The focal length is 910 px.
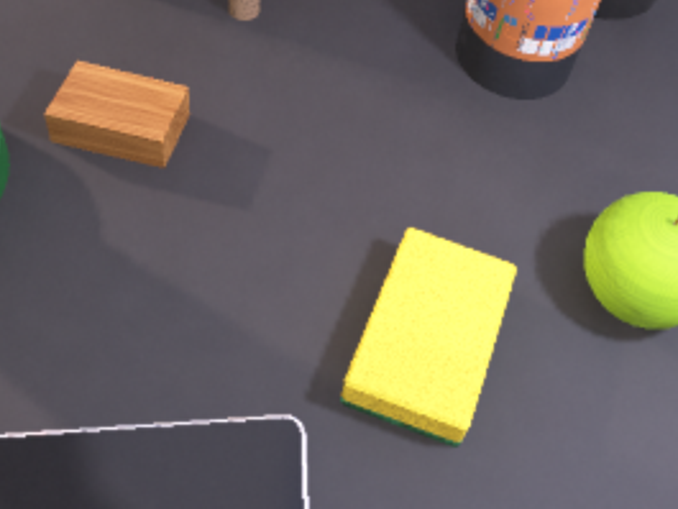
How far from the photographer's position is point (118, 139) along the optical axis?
559mm

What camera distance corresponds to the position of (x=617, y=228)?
49.9 cm

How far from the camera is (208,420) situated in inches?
19.17

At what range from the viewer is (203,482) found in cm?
47.0

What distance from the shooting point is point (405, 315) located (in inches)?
19.76

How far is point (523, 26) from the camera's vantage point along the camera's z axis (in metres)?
0.570

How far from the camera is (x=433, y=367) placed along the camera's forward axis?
488 millimetres
